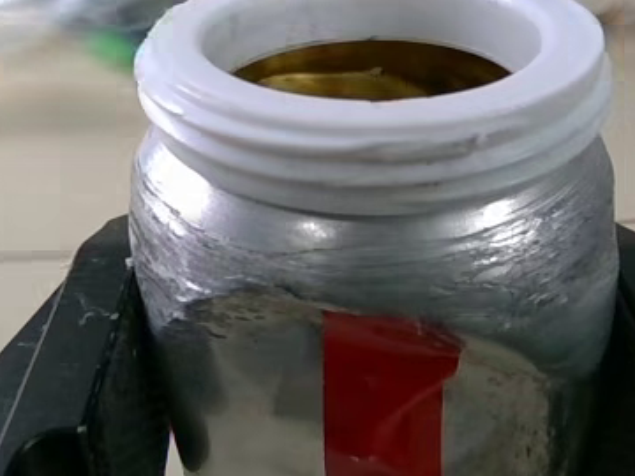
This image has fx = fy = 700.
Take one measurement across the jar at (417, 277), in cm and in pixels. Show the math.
Real size ≈ 4.6 cm
Edges: (136, 277), (616, 277)
Apparent size = 616 - 136 = 480 px
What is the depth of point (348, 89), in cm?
7.5
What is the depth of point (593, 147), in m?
0.061
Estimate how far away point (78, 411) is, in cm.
5.8
